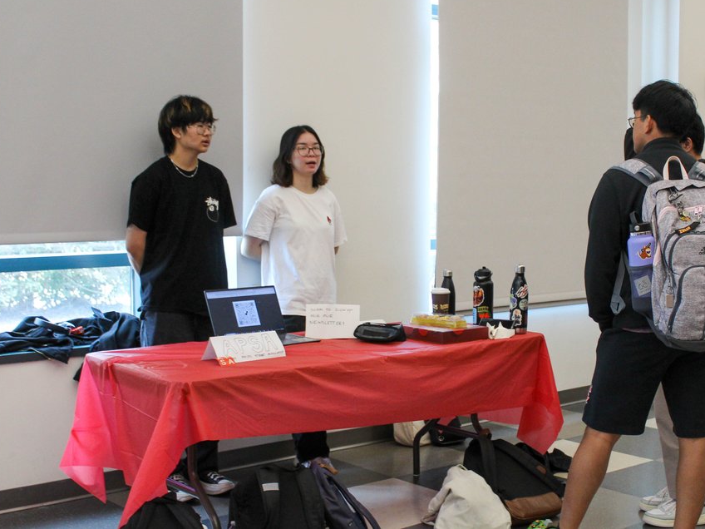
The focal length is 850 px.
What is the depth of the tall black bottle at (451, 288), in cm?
332.2
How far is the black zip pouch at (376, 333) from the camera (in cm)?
293.4
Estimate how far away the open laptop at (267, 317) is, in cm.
269.3
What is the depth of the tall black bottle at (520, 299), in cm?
314.6
